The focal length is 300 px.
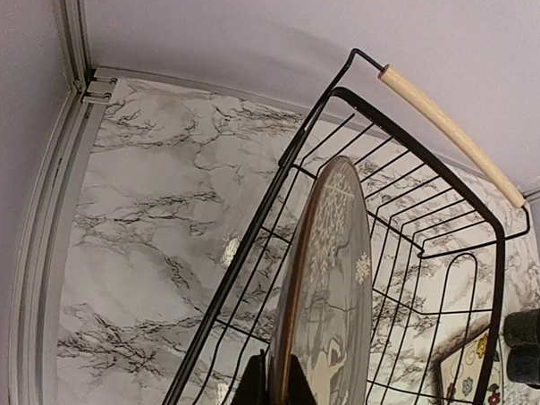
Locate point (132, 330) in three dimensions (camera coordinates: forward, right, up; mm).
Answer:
(279, -146, -135)

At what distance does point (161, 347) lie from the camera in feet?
0.93

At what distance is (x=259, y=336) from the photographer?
32.3 cm

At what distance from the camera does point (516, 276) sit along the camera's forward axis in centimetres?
56.1

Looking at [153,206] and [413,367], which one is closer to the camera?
[153,206]

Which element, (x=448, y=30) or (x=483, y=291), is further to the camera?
(x=483, y=291)

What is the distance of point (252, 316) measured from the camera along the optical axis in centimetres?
32.9

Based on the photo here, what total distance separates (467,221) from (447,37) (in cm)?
38.2

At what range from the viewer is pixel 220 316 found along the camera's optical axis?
0.32 m

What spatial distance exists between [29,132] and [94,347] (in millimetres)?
264

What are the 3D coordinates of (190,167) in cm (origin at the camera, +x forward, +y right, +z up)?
(36.4, -9.8, 4.3)

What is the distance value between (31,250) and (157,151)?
0.21m

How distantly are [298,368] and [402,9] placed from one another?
0.38 m

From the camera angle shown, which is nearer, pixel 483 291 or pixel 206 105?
pixel 206 105

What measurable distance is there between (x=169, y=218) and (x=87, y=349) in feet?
0.58

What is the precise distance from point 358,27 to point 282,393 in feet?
1.26

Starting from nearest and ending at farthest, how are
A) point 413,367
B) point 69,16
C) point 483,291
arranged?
point 69,16, point 413,367, point 483,291

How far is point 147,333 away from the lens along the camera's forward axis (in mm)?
283

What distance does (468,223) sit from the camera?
53.5 cm

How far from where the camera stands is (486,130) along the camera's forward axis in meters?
0.48

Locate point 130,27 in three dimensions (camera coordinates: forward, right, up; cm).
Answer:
(31.9, -18.0, 22.8)

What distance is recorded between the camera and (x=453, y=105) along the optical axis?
1.425ft

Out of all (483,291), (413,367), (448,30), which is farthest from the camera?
(483,291)
